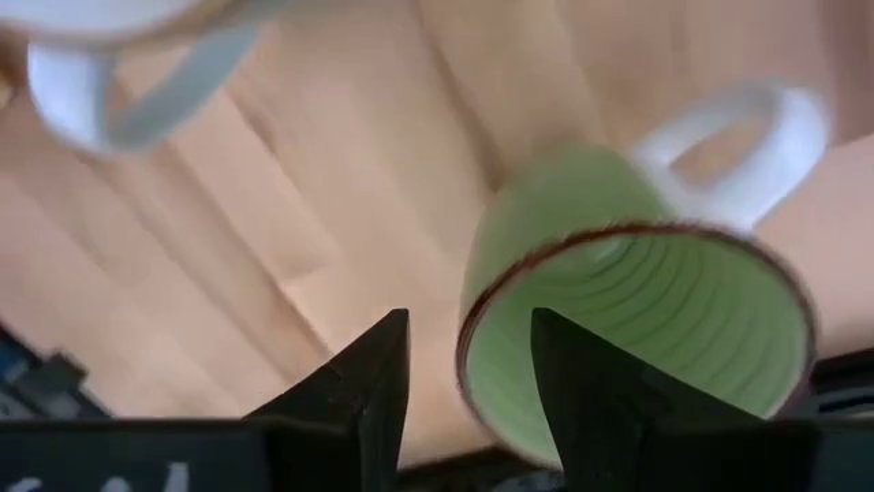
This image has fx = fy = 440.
Prompt: Is the green mug located at (x=642, y=301) still farther away than 8 cm along the line the tool tip is pointing?
Response: no

Prompt: gripper has to go right for the green mug located at (x=642, y=301)?
Response: yes

